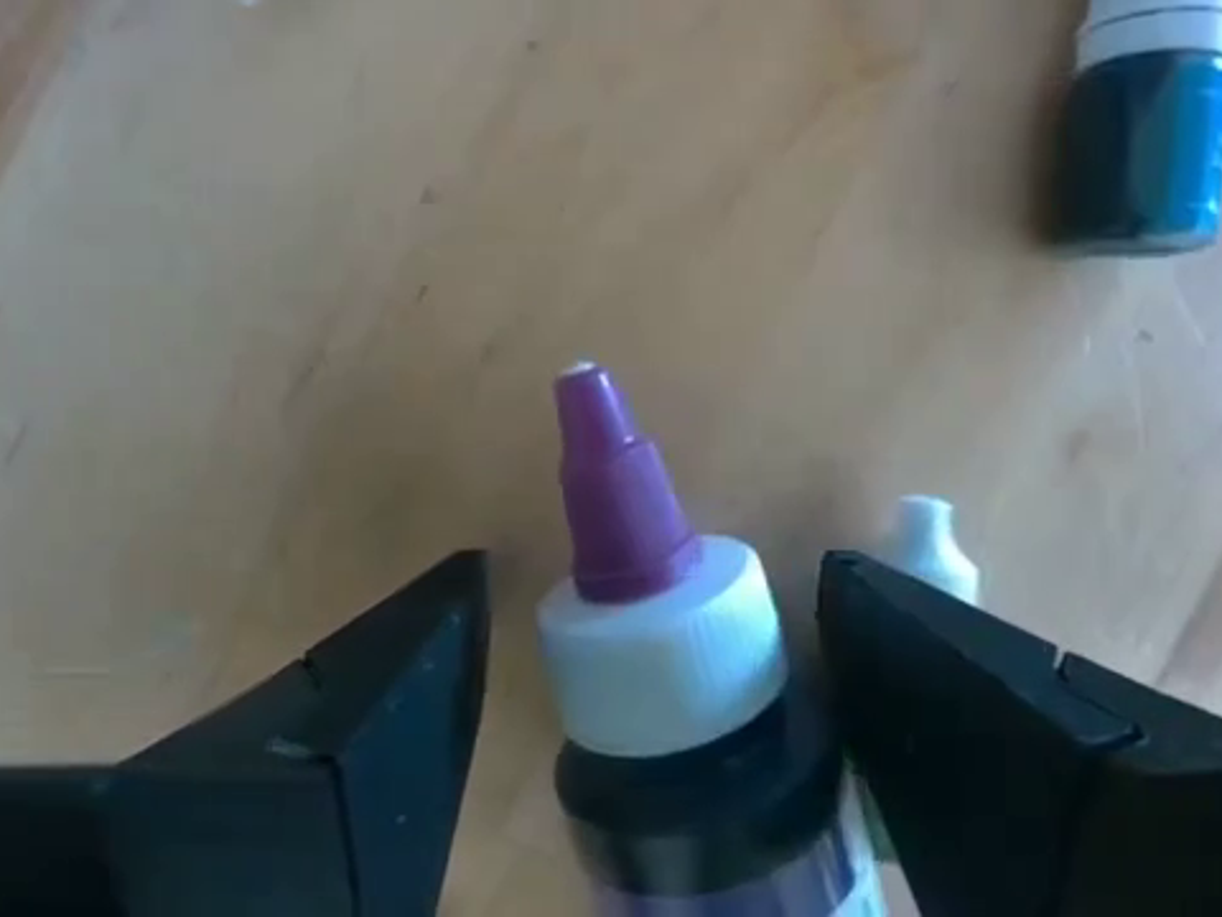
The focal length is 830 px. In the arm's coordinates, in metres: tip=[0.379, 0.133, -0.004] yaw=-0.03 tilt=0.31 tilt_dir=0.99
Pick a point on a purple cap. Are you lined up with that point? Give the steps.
Purple cap: pixel (635, 538)
Where the gripper would land: (676, 599)
Offset right in the picture ≈ -0.009 m
Offset up in the picture ≈ 0.012 m
Picture right, in the arm's axes = (cos(yaw), sin(yaw)) = (cos(-0.03), sin(-0.03)) = (1.000, -0.030)
Picture up, in the arm's axes = (-sin(yaw), cos(yaw)) = (0.030, 1.000)
Move = offset right × picture right + offset up × picture up = -0.009 × (1.000, -0.030) + 0.012 × (0.030, 1.000) = (-0.009, 0.012) m
New position = tip + move = (0.379, 0.133) + (-0.009, 0.012) = (0.370, 0.145) m
Distance to move = √((-0.009)² + 0.012²) = 0.015 m
Lined up (within 0.02 m)? 0.015 < 0.02, so yes
